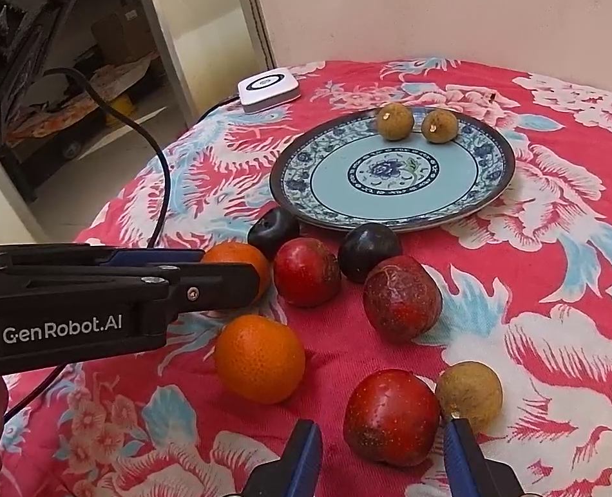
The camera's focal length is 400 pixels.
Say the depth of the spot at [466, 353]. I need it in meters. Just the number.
0.142

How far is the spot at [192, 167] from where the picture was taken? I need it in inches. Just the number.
12.9

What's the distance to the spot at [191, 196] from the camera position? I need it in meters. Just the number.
0.292

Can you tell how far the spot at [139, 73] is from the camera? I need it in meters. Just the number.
2.592

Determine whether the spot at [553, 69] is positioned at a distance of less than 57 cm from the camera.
Yes

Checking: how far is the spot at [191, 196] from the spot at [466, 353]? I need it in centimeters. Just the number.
22.7

